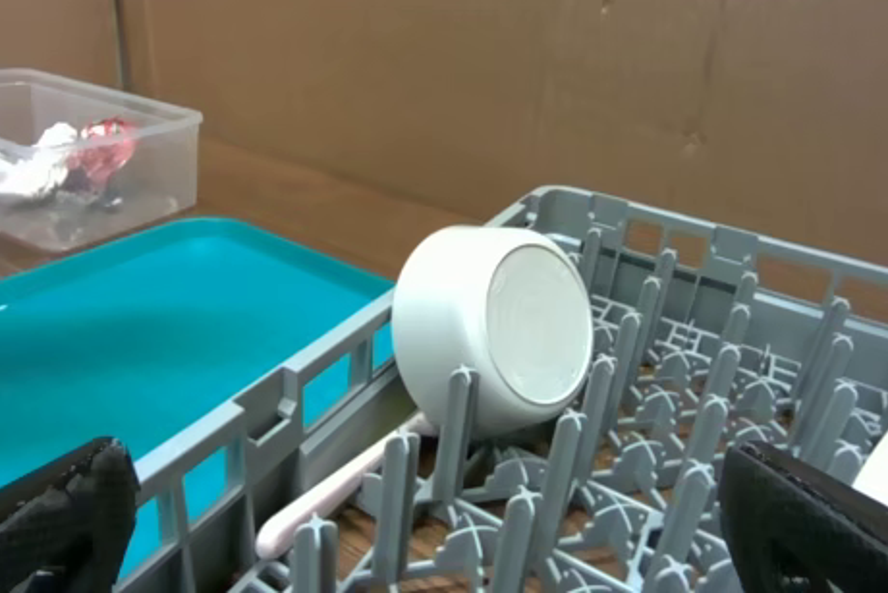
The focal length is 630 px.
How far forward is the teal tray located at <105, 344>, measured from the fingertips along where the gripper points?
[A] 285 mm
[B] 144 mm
A
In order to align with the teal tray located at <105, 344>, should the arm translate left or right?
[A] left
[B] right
A
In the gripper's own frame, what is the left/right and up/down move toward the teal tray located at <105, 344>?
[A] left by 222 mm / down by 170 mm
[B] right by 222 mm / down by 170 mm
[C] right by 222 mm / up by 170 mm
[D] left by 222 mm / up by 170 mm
A
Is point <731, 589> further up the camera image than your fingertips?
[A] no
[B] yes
A
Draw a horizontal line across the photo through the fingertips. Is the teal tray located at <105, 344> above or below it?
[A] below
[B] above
B
